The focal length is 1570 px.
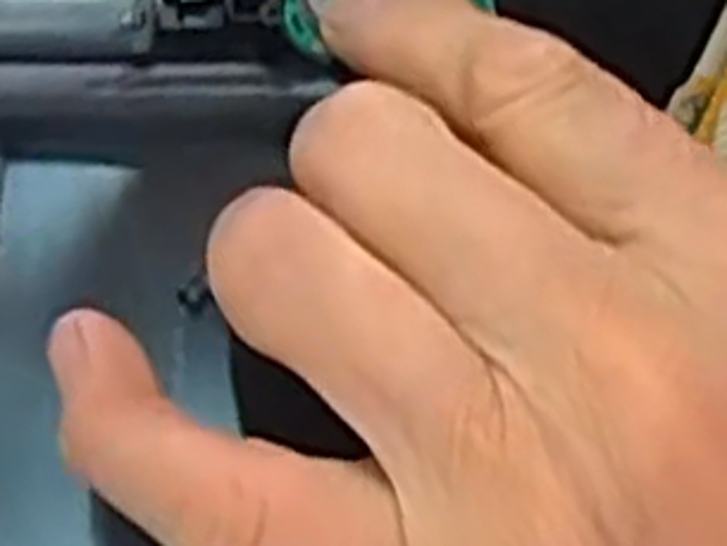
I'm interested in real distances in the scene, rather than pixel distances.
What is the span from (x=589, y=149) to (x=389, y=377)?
0.140ft

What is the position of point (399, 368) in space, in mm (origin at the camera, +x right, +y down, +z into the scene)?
(5, 12, 204)

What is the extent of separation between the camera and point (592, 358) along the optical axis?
0.201 m

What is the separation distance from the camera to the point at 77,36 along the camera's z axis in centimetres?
27.4

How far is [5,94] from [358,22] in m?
0.064

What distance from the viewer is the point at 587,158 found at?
0.709 feet

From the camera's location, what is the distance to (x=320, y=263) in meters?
0.203

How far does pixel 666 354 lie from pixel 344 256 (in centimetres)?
4.3

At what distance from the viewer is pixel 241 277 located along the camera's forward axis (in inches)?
8.04

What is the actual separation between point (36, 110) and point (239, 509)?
0.323 feet

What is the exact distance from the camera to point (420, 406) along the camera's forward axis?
20.5 centimetres

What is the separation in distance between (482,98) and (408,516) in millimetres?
61

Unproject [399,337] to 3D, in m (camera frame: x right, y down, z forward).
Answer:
(0.005, 0.008, 0.204)

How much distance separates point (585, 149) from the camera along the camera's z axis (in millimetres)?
217

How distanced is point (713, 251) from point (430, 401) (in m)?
0.041

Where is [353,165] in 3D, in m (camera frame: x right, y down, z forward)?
(-0.001, -0.015, 0.213)

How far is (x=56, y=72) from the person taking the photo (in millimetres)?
271

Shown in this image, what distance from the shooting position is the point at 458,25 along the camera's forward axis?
0.235 m
